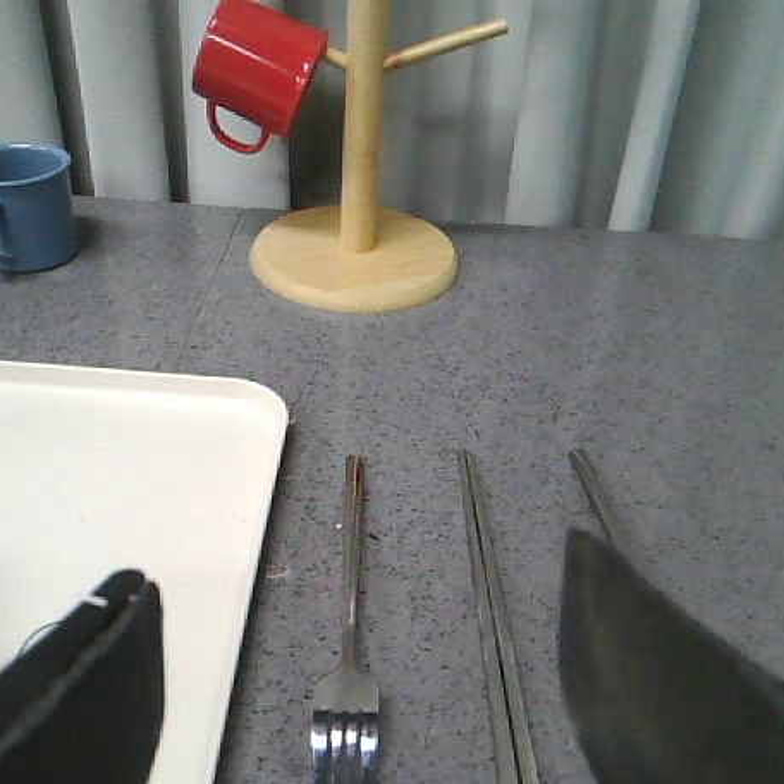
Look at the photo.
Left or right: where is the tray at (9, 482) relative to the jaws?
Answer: left
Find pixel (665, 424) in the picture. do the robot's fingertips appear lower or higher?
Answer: lower
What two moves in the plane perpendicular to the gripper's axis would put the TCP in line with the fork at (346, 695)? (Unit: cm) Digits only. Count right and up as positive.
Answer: [-0.6, -14.7]
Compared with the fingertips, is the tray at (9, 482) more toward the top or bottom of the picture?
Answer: top
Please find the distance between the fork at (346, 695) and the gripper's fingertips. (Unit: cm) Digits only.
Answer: 21.7
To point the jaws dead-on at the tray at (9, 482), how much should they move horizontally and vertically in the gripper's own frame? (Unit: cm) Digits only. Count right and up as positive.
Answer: [-16.8, -11.2]
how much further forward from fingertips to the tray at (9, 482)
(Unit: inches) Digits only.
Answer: 10.5
